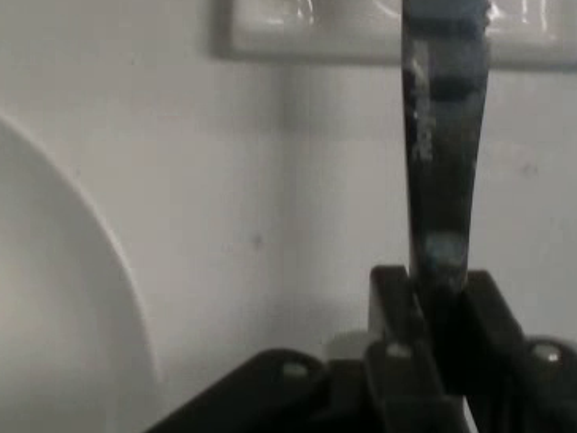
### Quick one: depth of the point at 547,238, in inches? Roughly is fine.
10

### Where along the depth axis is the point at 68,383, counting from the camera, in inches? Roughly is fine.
9

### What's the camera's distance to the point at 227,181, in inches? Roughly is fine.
10

